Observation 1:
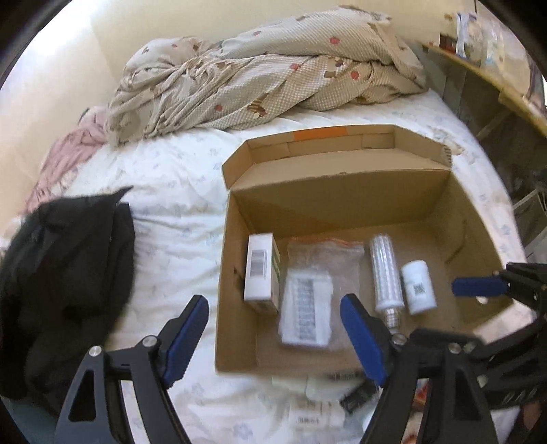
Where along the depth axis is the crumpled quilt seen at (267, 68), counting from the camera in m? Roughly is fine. roughly 0.36 m
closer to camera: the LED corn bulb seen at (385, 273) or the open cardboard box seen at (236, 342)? the open cardboard box
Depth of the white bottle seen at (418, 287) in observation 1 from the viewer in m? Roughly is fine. roughly 0.19 m
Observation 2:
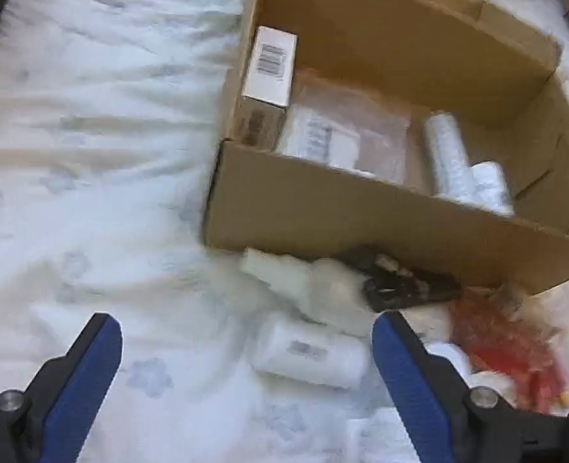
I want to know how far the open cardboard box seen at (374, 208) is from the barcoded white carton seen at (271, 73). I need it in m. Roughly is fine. roughly 0.11 m
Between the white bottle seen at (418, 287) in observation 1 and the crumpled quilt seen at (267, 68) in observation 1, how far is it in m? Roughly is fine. roughly 0.51 m
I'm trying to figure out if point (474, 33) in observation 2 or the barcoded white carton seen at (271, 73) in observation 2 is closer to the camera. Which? the barcoded white carton seen at (271, 73) in observation 2
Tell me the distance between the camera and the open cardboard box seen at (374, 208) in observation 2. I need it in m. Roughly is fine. roughly 0.18 m
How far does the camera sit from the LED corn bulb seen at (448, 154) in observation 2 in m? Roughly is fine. roughly 0.28 m
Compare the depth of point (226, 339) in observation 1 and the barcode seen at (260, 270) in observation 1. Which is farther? the barcode seen at (260, 270) in observation 1
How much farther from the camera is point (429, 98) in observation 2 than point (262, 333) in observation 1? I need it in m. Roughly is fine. 0.09 m
